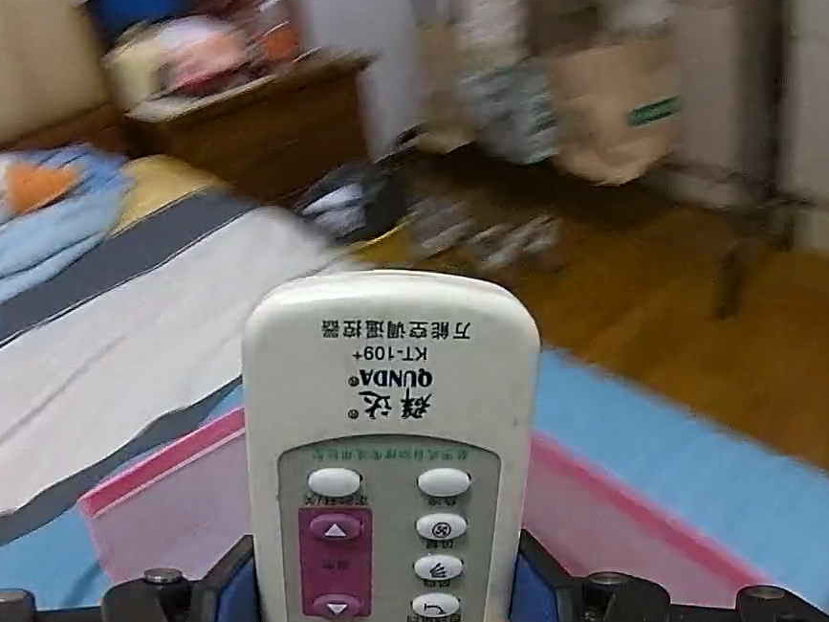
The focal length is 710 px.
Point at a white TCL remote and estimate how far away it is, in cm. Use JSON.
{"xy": [387, 388], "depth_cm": 10.3}
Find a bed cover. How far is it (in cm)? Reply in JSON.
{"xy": [121, 353], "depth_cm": 67.2}
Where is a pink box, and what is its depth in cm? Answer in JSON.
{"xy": [175, 509], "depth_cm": 41.3}
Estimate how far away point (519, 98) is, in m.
1.48
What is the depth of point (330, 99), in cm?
123.5
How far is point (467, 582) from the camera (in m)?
0.11
